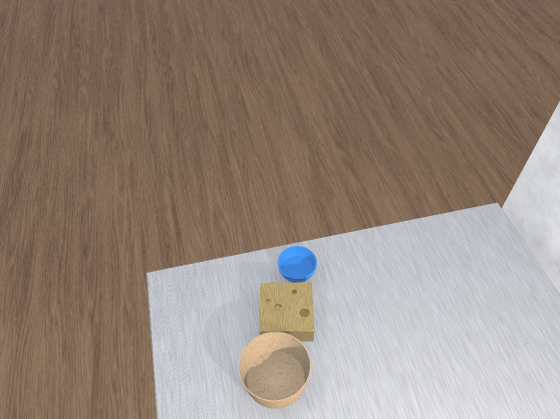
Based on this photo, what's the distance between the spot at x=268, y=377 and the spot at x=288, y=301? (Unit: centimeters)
12.7
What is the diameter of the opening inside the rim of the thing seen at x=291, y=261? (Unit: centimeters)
6.8
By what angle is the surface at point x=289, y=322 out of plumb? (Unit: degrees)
90
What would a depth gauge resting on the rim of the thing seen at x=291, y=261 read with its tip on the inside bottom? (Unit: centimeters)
2.2
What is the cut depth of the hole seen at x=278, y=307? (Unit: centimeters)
0.7
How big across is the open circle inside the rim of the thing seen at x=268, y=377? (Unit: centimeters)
10.5
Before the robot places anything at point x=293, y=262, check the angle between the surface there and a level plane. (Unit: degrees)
1
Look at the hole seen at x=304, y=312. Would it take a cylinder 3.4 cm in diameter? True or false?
False
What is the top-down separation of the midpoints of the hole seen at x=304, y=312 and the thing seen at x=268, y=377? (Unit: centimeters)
10.7
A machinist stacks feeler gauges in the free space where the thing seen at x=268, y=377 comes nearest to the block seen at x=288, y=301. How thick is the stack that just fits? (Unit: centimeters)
1.1
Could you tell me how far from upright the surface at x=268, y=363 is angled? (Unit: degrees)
90
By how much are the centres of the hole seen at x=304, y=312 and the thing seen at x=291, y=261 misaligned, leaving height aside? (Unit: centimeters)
10.9
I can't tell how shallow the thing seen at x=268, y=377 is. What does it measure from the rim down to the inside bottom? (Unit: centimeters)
5.6
